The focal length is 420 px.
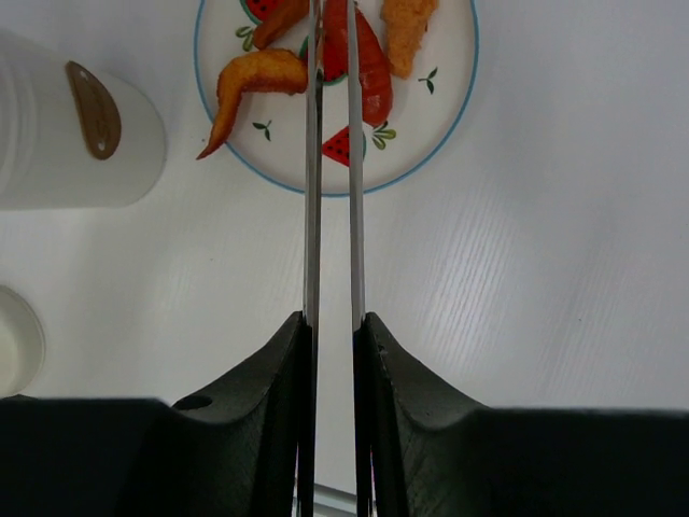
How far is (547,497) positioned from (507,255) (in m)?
0.322

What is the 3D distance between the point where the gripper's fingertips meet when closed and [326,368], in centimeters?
22.1

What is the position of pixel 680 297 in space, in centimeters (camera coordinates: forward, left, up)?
(32.5, -26.2, -2.8)

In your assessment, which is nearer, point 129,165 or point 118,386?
point 129,165

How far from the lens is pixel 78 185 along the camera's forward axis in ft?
0.861

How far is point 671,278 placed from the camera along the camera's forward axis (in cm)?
32.3

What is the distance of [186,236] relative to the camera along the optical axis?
0.350 m

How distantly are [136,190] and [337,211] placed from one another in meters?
0.158

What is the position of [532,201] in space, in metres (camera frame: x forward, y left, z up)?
(0.323, -0.145, 0.046)

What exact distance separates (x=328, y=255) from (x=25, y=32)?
0.302 m

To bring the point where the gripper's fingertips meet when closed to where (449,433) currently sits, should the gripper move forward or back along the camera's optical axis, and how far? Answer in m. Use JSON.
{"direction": "back", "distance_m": 0.116}

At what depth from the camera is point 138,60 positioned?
331 millimetres

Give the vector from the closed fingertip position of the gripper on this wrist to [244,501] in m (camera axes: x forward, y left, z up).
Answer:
(-0.100, 0.008, -0.008)

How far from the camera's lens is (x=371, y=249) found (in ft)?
1.111

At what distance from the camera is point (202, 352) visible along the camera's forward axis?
14.38 inches

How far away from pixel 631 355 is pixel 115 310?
433 millimetres

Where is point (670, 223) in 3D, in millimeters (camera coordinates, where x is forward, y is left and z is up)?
(317, -248, 29)

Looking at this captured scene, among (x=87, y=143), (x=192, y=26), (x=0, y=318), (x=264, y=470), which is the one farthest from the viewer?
(x=0, y=318)

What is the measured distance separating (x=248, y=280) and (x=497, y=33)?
26.9 cm

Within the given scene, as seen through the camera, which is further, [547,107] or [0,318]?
[0,318]

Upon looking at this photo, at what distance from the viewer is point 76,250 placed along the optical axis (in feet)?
1.182

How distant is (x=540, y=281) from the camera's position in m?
0.332

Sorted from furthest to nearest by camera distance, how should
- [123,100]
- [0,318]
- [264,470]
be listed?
[0,318], [123,100], [264,470]

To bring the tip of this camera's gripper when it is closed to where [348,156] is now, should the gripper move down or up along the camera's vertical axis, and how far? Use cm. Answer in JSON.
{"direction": "up", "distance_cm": 10.1}

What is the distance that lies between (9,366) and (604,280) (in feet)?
1.637

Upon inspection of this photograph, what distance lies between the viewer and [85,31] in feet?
1.086

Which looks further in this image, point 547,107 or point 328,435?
point 328,435
